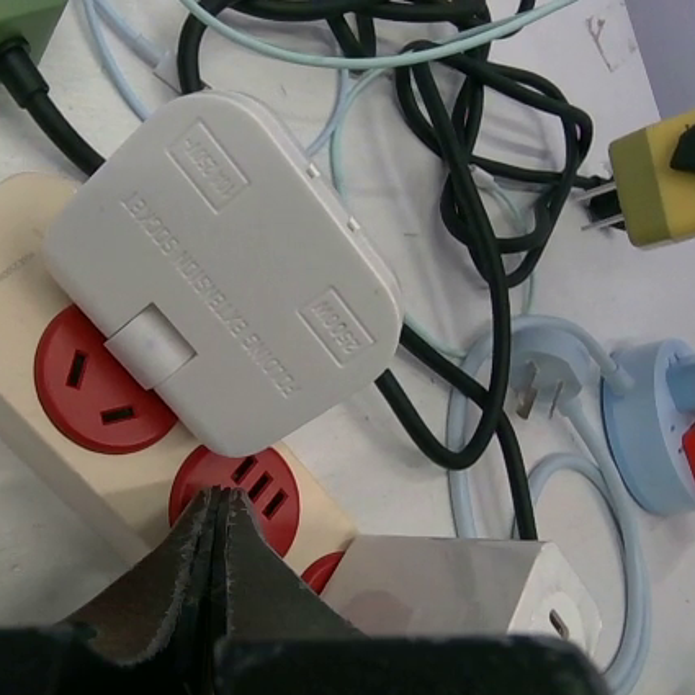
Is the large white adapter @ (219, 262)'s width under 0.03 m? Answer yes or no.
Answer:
no
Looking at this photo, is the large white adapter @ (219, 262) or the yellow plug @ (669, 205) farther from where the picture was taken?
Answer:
the yellow plug
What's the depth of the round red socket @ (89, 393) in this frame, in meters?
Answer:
0.139 m
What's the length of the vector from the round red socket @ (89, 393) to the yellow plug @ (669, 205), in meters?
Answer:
0.205 m
